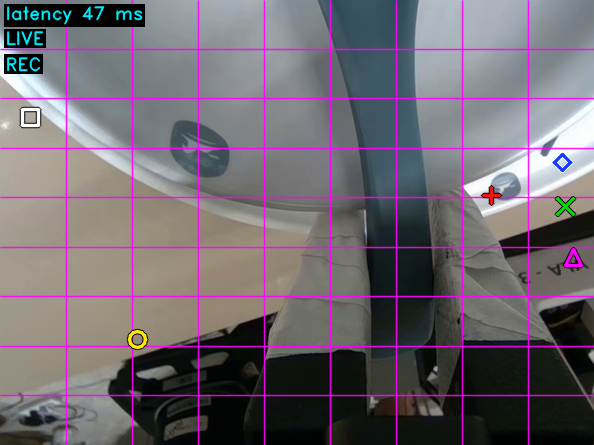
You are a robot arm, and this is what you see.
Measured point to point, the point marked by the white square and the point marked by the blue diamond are 0.214 metres apart.
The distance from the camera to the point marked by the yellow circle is 0.302 metres.
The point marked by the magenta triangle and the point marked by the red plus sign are 0.260 metres apart.
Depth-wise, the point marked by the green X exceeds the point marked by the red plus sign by 0.085 metres.
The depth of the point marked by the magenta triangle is 0.367 metres.
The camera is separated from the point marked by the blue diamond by 0.164 metres.
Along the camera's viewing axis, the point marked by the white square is 0.208 metres out.
